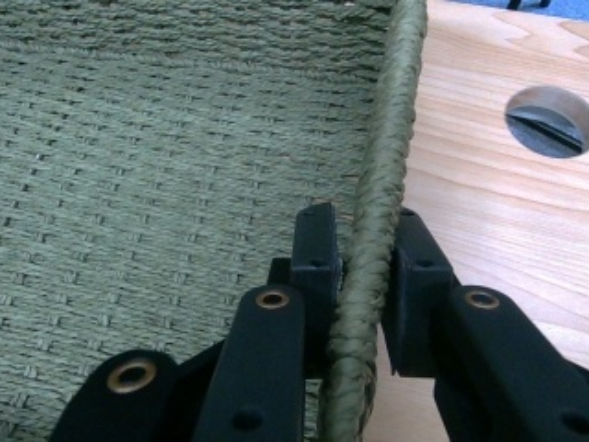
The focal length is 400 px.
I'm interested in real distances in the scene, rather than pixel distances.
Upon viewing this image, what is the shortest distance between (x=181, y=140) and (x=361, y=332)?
17.5 cm

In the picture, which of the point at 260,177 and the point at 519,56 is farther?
the point at 519,56

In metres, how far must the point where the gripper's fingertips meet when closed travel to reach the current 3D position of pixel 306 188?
0.093

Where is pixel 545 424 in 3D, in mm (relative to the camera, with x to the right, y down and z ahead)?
(30, 24, 46)

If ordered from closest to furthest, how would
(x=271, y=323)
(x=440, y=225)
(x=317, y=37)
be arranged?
(x=271, y=323) → (x=440, y=225) → (x=317, y=37)

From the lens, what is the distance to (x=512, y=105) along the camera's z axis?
0.228 metres

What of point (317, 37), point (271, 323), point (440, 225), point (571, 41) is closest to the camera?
point (271, 323)

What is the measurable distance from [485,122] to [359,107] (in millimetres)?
69

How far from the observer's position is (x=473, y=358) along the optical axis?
60mm

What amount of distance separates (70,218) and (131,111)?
6.9 centimetres

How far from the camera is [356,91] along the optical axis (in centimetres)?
22.3

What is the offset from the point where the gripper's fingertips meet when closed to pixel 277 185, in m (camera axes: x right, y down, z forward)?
(-0.023, -0.025, 0.093)

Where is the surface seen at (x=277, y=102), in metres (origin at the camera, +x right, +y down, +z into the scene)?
(-0.010, -0.067, 0.225)

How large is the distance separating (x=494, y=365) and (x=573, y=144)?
0.214m

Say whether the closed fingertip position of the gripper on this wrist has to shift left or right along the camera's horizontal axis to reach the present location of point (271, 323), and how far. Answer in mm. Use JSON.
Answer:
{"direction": "left", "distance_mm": 18}

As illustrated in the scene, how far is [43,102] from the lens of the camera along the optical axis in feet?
0.806

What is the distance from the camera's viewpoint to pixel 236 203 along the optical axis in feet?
0.666

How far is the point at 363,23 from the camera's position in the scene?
19.7cm

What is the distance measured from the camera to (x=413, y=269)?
3.01 inches

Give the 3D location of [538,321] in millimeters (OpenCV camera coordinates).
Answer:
(106, 43, 167)

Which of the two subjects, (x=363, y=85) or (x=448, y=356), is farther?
(x=363, y=85)

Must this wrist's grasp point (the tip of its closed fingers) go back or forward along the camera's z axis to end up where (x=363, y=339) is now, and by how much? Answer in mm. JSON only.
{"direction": "back", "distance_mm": 36}

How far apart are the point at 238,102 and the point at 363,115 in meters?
0.071

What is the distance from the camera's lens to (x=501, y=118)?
21.5 cm

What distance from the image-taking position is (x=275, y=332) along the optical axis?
6.5cm

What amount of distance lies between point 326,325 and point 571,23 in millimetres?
277

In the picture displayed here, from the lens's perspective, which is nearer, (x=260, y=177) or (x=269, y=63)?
(x=260, y=177)
